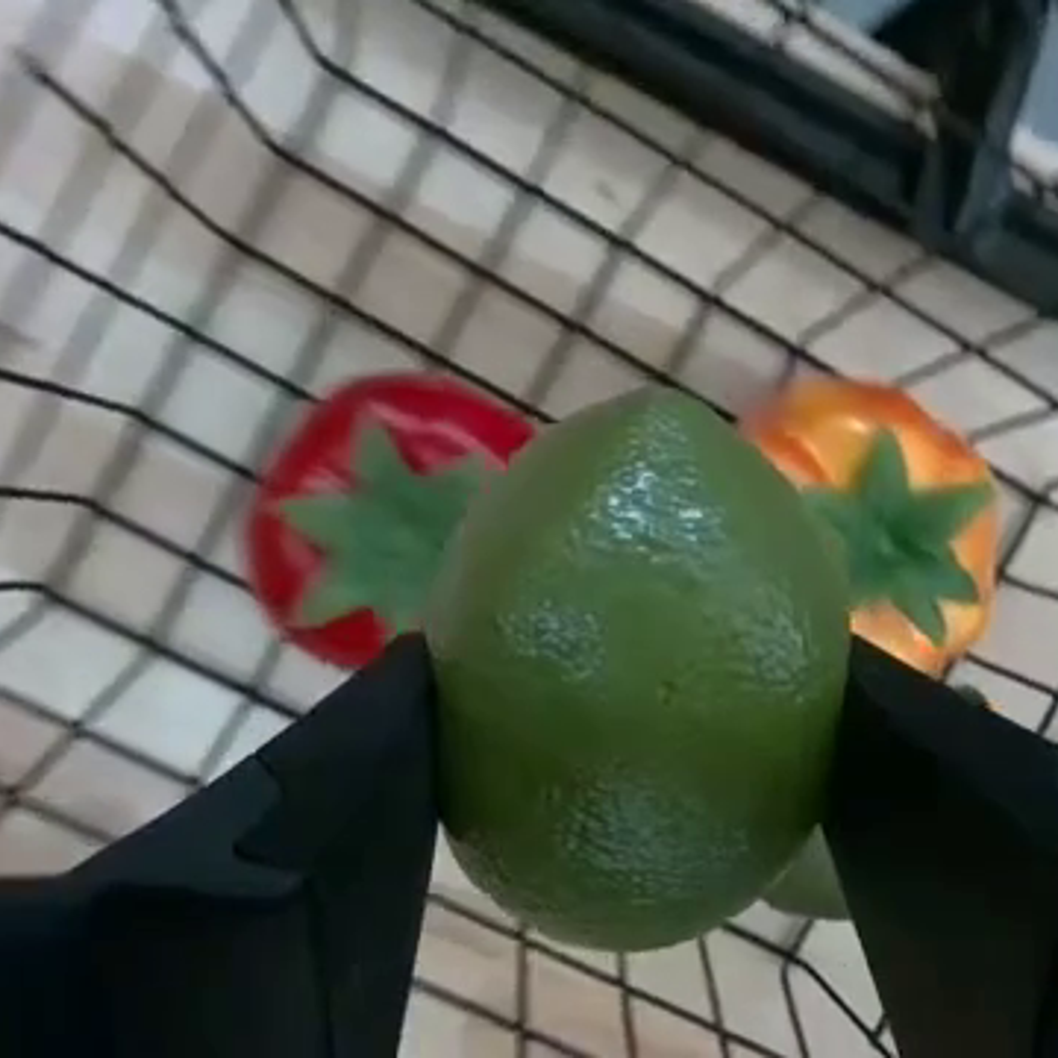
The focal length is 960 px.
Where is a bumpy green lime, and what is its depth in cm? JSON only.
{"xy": [639, 662], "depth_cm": 8.9}
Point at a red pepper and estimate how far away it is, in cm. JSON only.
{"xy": [357, 527], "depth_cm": 18.9}
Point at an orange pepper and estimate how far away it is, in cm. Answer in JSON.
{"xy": [889, 506], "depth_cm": 20.3}
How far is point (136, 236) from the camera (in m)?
0.241
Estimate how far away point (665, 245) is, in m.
0.258
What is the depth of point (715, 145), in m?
0.257
